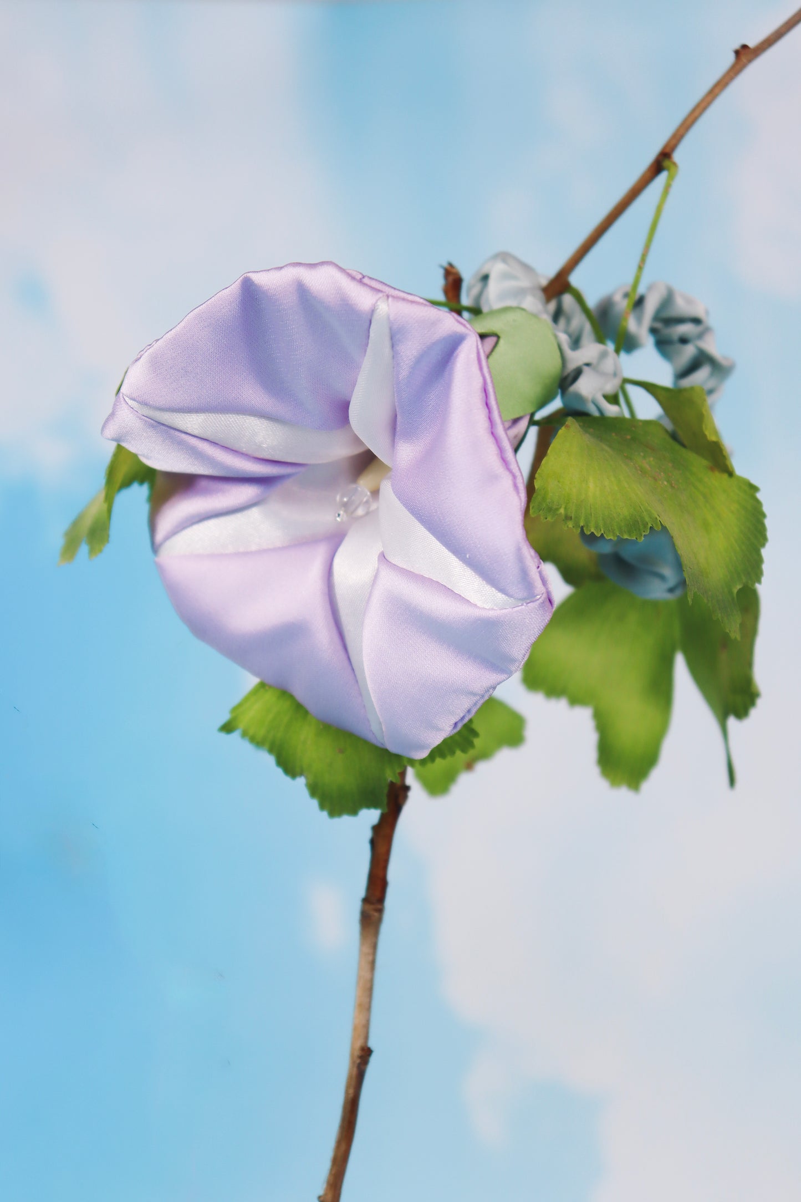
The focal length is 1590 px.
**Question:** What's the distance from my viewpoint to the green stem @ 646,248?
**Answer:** About 14.0 in

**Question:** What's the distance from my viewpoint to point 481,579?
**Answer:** About 11.4 in

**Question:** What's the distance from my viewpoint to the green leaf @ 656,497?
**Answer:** About 12.3 in

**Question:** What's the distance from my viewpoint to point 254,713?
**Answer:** About 13.6 in

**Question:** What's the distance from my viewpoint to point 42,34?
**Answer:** About 18.9 in

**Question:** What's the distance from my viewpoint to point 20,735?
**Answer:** About 16.6 in

